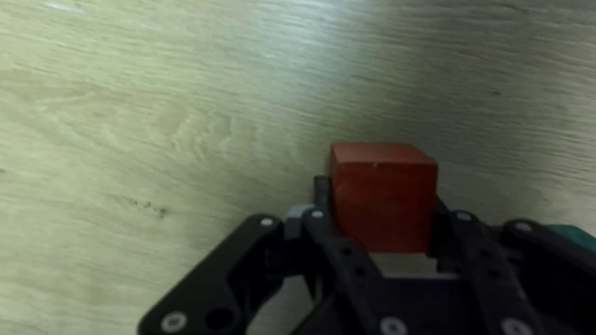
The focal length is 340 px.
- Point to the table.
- (139, 107)
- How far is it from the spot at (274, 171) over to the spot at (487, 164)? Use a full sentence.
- The Euclidean distance from the spot at (274, 171) to the spot at (487, 164) measures 13.0 cm.
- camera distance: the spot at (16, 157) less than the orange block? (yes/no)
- no
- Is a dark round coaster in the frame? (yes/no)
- no
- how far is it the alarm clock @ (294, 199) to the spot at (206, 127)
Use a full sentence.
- I don't see any alarm clock in this image.
